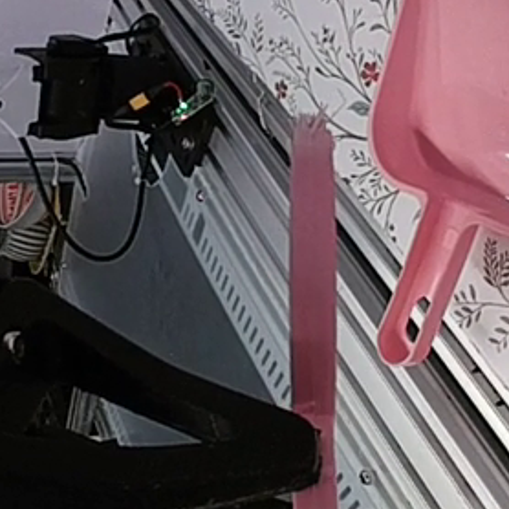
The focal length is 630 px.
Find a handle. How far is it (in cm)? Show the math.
Location: (442, 242)
Opposite edges: (397, 364), (455, 208)
Size in pixels = sqrt((455 - 397)^2 + (364 - 208)^2) = 166 px
Physical size: about 7.9 cm
Depth = focal length * physical size / size in pixels = 630 * 7.9 / 166 = 30.0 cm
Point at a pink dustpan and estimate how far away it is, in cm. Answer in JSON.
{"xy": [502, 108], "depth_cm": 28.7}
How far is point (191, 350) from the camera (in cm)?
57.2
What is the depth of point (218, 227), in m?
0.52
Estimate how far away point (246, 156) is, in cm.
47.9
